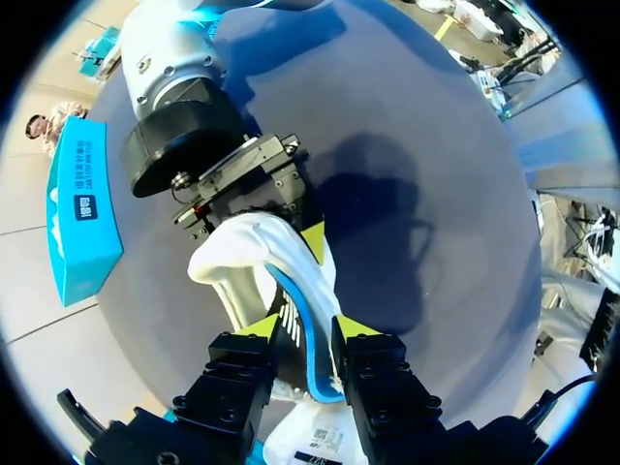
Q: Verify: the spot at (175, 360) has smaller depth from the camera than the spot at (349, 283).
A) No B) Yes
A: A
Q: Depth of the spot at (300, 288) from the viewer?
A) 70 millimetres B) 126 millimetres
A: B
Q: If I'm looking through this camera, how far away is the spot at (417, 209)?
A) 334 millimetres B) 108 millimetres C) 588 millimetres D) 190 millimetres
A: D
